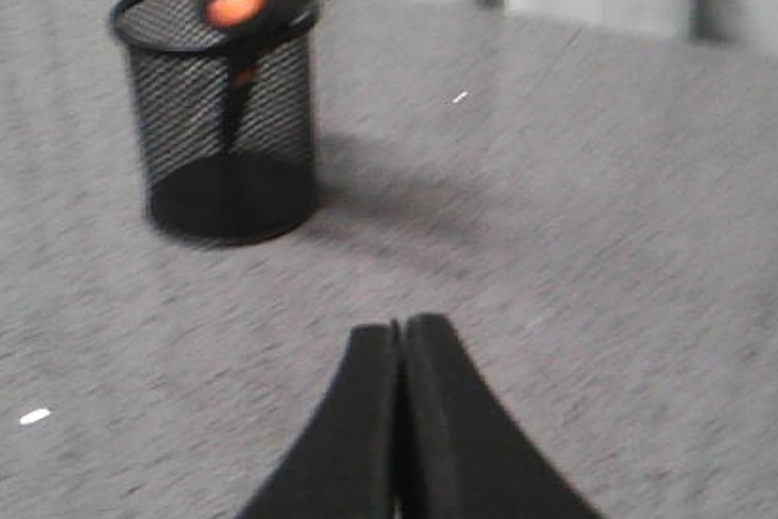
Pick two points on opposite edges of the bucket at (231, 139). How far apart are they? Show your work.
True span ≈ 7.3 cm
Opposite edges: (136, 110), (310, 111)
Span in pixels = √((310 − 136)² + (111 − 110)²) = 174 px
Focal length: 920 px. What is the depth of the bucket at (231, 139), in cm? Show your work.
Depth = focal length × true span / span in pixels = 920 × 7.3 / 174 = 38.6 cm
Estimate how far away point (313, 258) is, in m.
0.402
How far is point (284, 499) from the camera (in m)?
0.075
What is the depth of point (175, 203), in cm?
40.6
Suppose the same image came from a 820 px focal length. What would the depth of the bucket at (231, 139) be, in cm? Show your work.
Depth = focal length × true span / span in pixels = 820 × 7.3 / 174 = 34.4 cm
